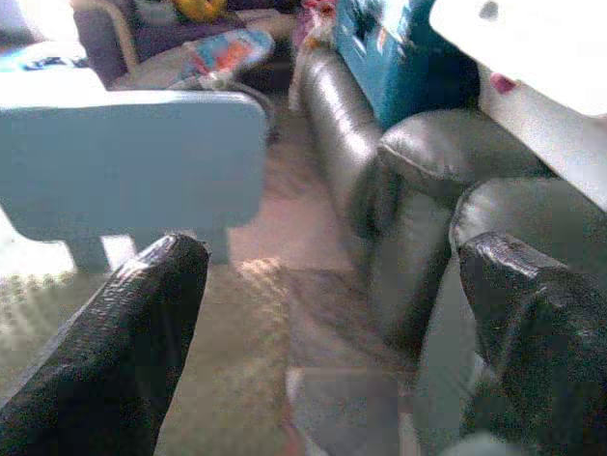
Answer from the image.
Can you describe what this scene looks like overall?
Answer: This looks like a cluttered living room with dark, shiny padded seating along the right side and a purple seat with colorful items in the background. A pale blue-grey panel stands on the left above a beige textured rug, and a blue box sits at the top right. Two dark gripper fingers reach in from the bottom corners.
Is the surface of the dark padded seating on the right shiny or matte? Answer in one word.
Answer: Shiny
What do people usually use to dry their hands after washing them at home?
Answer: A towel
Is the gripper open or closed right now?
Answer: It is open.
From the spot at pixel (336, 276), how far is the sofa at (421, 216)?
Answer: 48.9 centimetres
